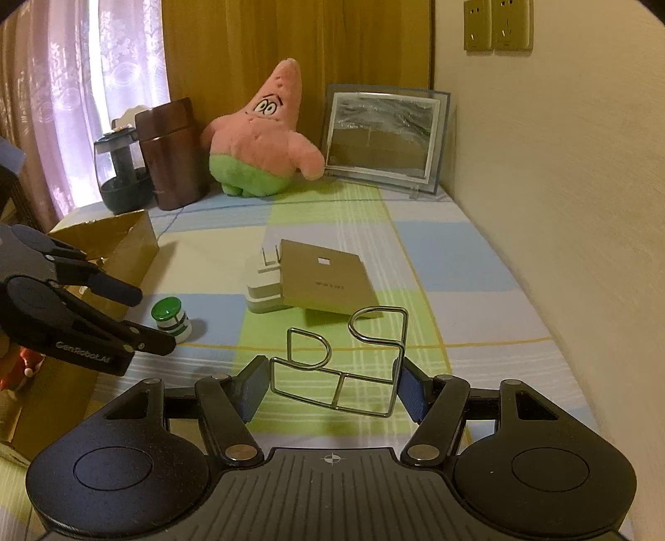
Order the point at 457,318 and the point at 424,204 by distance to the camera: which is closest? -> Should be the point at 457,318.
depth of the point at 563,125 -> Close to 19.3 cm.
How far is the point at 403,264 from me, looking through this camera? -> About 33.7 cm.
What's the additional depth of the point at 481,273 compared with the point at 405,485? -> 27.2 cm behind.
